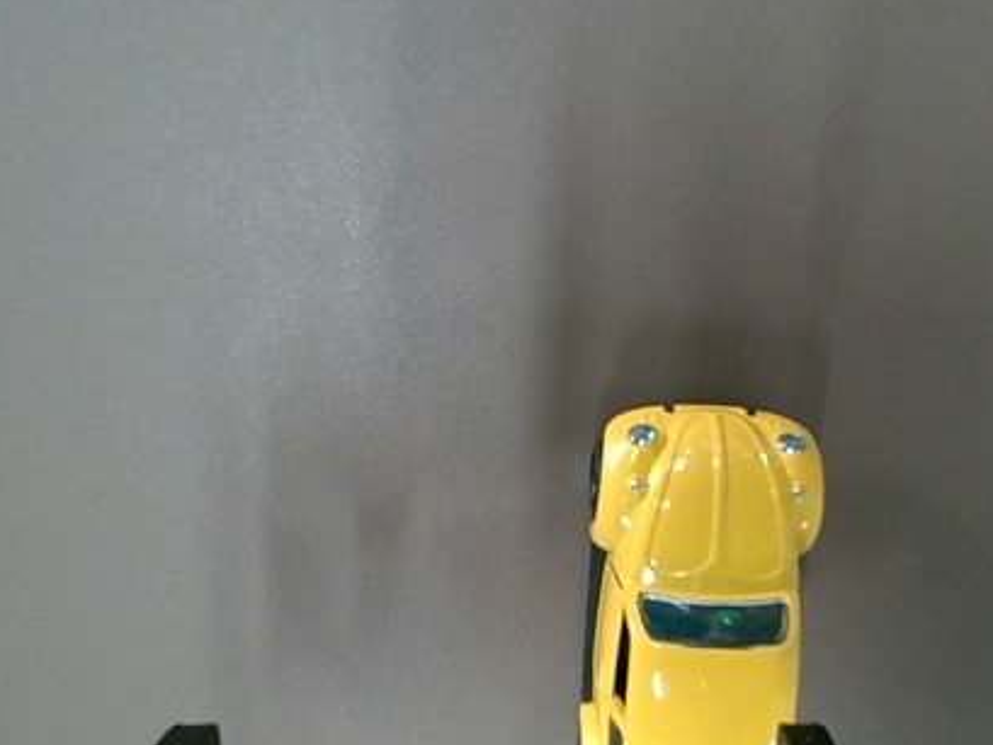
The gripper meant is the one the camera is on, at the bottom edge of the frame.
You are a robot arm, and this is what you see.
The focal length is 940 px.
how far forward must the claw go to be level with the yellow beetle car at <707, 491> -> 2.5 cm.
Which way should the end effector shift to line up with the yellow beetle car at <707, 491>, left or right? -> Right.
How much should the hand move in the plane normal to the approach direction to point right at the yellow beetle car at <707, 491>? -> 3.9 cm right, then 4.0 cm up.
